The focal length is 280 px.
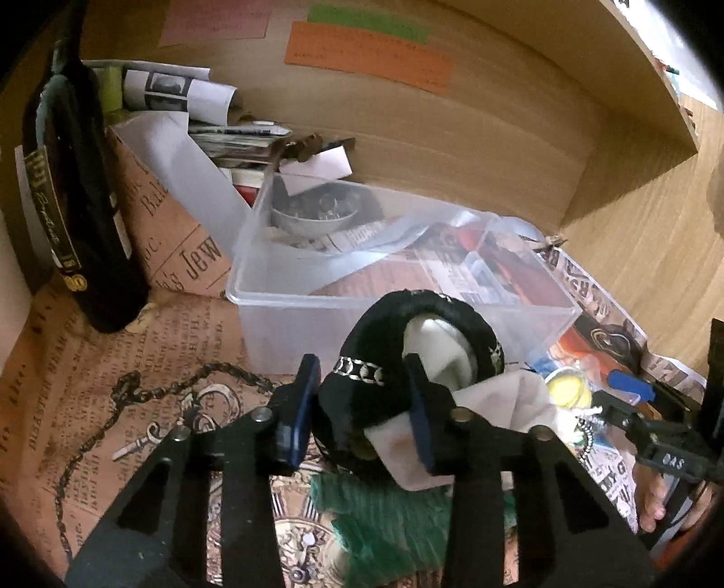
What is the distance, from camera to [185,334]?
0.575ft

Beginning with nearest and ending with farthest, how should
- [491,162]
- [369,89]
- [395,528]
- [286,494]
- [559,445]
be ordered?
[559,445], [395,528], [286,494], [369,89], [491,162]

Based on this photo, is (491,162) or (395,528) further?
(491,162)

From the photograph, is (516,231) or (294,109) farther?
(516,231)

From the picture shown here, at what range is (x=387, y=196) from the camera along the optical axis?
26.3cm

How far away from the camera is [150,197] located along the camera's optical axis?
0.512ft

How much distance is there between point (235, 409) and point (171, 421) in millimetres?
44

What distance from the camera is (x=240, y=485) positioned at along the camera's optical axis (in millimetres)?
50

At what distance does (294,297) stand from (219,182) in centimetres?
15.6

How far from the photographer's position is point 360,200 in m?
0.267

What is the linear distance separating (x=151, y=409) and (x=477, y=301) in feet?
1.025

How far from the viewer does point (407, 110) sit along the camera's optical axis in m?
0.298

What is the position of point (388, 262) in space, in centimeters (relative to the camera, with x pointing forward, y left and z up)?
(29.8, -2.8, 3.3)

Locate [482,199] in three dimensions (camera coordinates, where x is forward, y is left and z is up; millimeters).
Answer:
(398, -191, 149)

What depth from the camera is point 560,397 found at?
0.468 ft

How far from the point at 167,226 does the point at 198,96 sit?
0.109 metres

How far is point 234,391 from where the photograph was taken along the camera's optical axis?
6.09 inches
